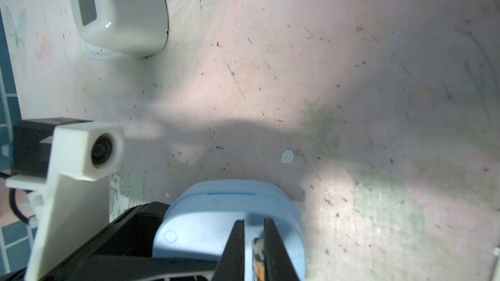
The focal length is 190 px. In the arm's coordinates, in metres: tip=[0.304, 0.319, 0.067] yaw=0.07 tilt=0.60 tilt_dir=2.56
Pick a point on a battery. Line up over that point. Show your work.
Battery: pixel (258, 261)
Going straight down, the gripper lands at: (253, 224)
Error right in the image ~ 0.006 m
Error up in the image ~ -0.011 m
Image right, in the arm's axes = (cos(yaw), sin(yaw)) = (cos(0.07), sin(0.07)) = (0.998, 0.070)
Image up, in the arm's axes = (-sin(yaw), cos(yaw)) = (-0.070, 0.998)
Move = error right * image right + error up * image up = 0.006 * (0.998, 0.070) + (-0.011) * (-0.070, 0.998) = (0.007, -0.011) m
New position = tip + move = (0.304, 0.319) + (0.007, -0.011) = (0.311, 0.308) m
Length of the move = sqrt(0.007**2 + (-0.011)**2) = 0.013 m
Lined up already (within 0.02 m)? 0.013 < 0.02, so yes
